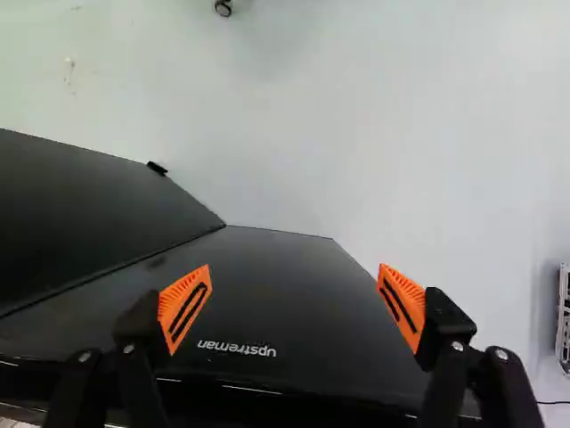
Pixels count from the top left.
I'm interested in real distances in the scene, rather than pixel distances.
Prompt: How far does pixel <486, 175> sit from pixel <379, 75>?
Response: ~63.5 cm

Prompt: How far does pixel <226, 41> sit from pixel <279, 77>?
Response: ~25.5 cm

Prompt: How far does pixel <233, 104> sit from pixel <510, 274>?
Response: ~144.8 cm

